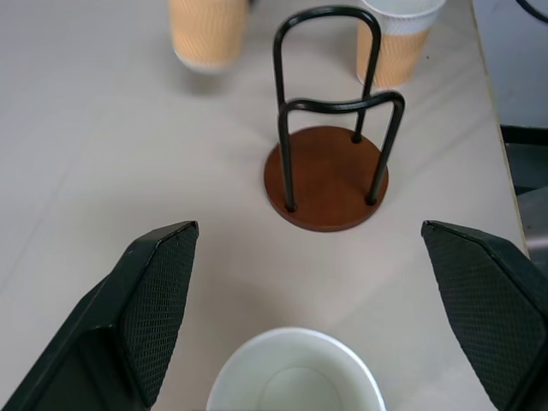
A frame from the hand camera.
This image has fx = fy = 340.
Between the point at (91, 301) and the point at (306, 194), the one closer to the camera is the point at (91, 301).
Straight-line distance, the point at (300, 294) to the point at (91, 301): 20 centimetres.
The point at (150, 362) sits 7 centimetres from the camera.
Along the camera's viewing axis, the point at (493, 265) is 7 centimetres out.
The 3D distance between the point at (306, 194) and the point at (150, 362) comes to 22 centimetres.
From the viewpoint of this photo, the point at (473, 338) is 8 centimetres away.
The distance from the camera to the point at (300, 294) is 25 centimetres.
